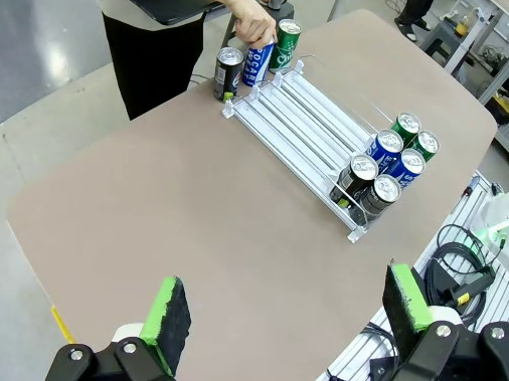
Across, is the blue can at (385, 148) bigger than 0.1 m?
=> no
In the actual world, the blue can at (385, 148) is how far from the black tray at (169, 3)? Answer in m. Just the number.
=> 0.520
